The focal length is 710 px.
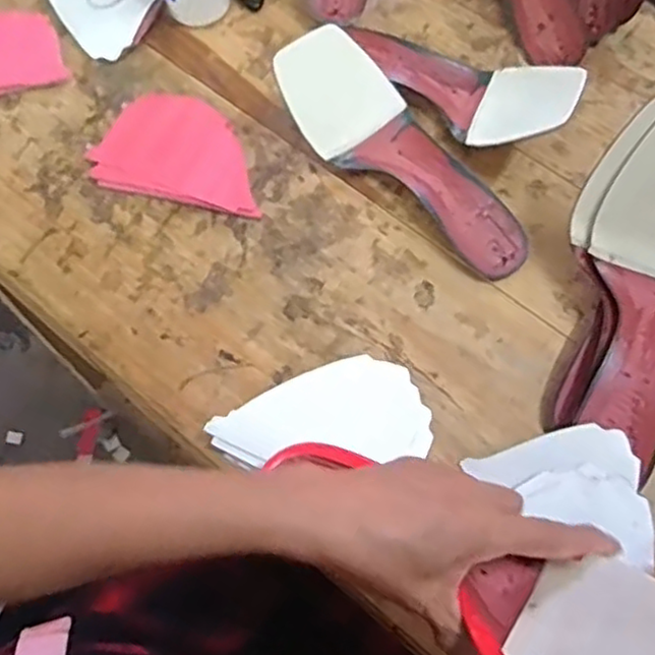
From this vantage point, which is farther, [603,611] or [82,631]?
[82,631]

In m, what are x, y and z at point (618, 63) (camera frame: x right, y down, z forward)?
(0.261, -0.237, 0.633)

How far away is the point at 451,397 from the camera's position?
1.667 feet

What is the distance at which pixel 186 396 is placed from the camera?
0.51 meters

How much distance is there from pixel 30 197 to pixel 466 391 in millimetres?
380

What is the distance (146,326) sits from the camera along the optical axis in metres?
0.53

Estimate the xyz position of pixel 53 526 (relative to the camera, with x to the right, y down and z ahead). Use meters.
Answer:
(-0.128, 0.093, 0.330)

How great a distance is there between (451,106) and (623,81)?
0.16m

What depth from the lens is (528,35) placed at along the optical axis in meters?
0.63

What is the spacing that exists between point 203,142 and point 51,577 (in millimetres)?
373

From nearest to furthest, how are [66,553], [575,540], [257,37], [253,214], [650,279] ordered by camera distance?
[66,553] < [575,540] < [650,279] < [253,214] < [257,37]

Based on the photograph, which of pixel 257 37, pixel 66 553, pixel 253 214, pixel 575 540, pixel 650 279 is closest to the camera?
pixel 66 553

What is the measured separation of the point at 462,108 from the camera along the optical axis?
0.59 m

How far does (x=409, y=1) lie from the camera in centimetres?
66.1

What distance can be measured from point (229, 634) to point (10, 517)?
286 millimetres

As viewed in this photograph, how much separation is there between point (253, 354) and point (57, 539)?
22.1 cm

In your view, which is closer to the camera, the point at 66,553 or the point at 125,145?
the point at 66,553

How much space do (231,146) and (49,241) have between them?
166 millimetres

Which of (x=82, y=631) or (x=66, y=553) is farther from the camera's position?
(x=82, y=631)

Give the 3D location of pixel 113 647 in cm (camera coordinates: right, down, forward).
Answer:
(-15.1, 22.5, 49.7)

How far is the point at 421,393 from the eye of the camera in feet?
1.67

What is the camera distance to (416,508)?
14.06 inches

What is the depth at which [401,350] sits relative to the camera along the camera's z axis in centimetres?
52.2
